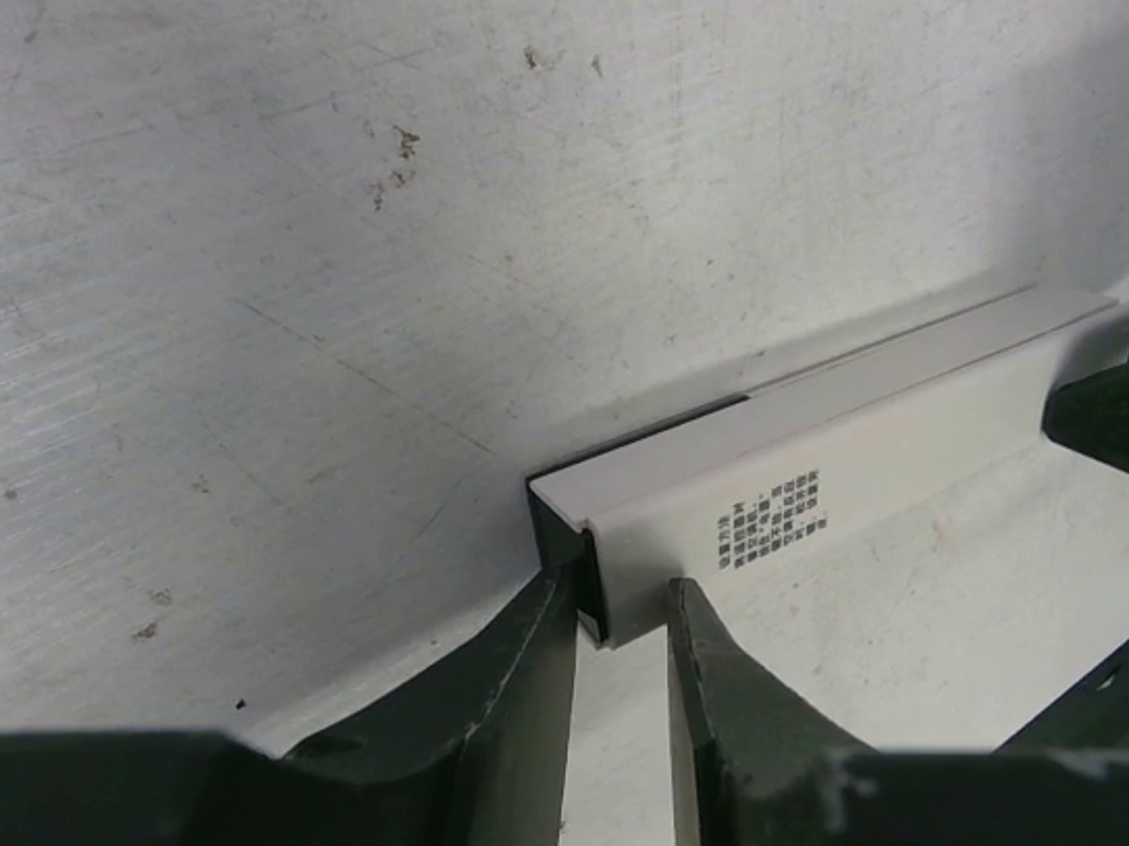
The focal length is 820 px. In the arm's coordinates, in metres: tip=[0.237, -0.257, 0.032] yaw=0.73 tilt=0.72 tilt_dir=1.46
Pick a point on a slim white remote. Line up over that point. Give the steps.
Slim white remote: at (880, 427)
Where the gripper would land: (619, 591)
Error right in the image: about 0.055 m
Error up in the image: about 0.023 m
Image right, in the arm's axes = (cos(yaw), sin(yaw)) = (cos(0.73), sin(0.73)) = (0.745, 0.667)
Image up, in the arm's axes = (-sin(yaw), cos(yaw)) = (-0.667, 0.745)
Move = error right * image right + error up * image up = 0.055 * (0.745, 0.667) + 0.023 * (-0.667, 0.745) = (0.026, 0.054) m
Target = tip + move = (0.237, -0.257) + (0.026, 0.054) = (0.263, -0.203) m
Length of the move = sqrt(0.026^2 + 0.054^2) = 0.060 m
Lined up before moving (within 0.02 m)? 0.060 >= 0.02, so no
